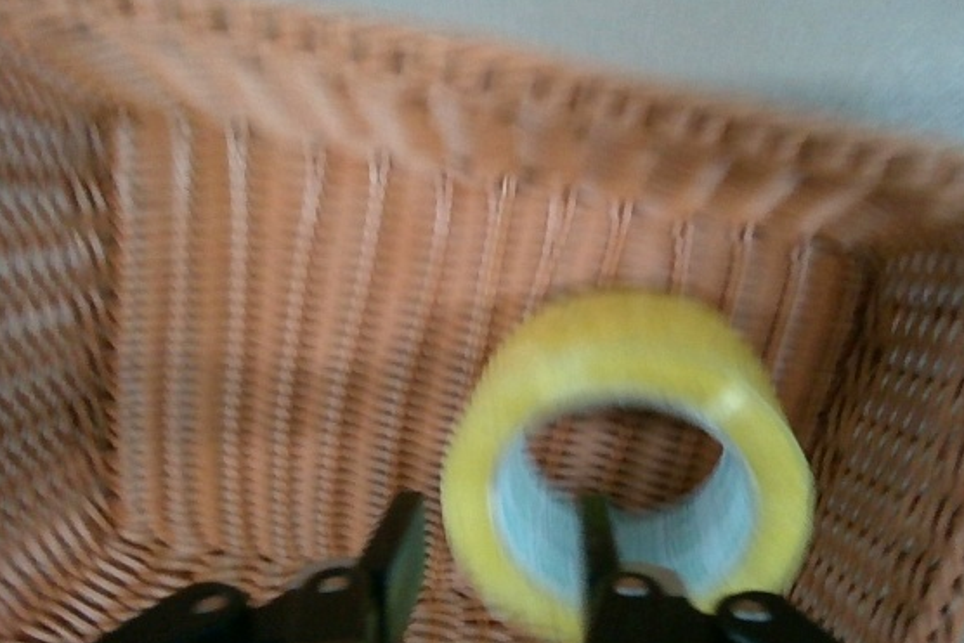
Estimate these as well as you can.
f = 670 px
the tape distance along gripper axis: 1.1 inches
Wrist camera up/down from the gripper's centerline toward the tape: up
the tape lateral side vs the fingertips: right
